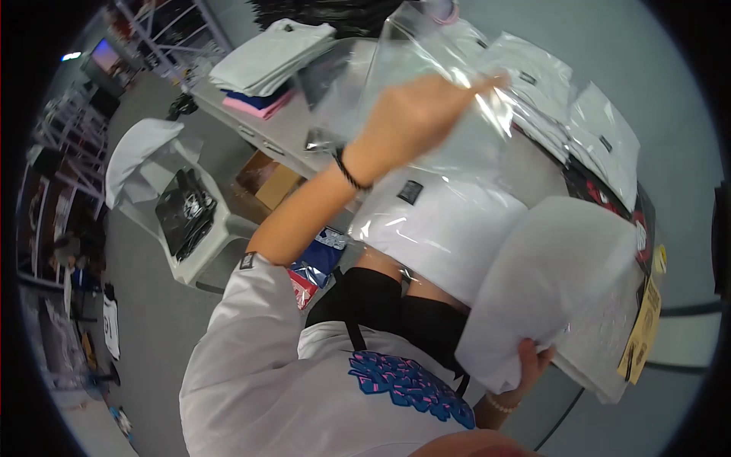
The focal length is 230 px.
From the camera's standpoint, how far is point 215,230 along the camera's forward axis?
0.663 m

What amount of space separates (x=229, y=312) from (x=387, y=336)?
0.329m

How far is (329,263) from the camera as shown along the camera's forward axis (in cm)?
101.0

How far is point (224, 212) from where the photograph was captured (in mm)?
679

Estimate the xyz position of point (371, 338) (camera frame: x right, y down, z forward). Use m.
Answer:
(-0.005, 0.192, 0.429)

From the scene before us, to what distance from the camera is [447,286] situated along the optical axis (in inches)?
14.38

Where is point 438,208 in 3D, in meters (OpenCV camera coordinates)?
(0.105, -0.052, 0.366)

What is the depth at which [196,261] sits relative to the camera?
645 millimetres

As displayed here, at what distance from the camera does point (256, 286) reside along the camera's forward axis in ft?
0.749

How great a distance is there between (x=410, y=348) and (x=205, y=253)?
2.328ft

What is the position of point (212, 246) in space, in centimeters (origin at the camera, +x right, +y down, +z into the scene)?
(-54.5, 2.0, 65.5)

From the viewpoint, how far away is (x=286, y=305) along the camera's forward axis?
265mm

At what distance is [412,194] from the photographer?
1.221 feet

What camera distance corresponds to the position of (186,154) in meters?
0.653
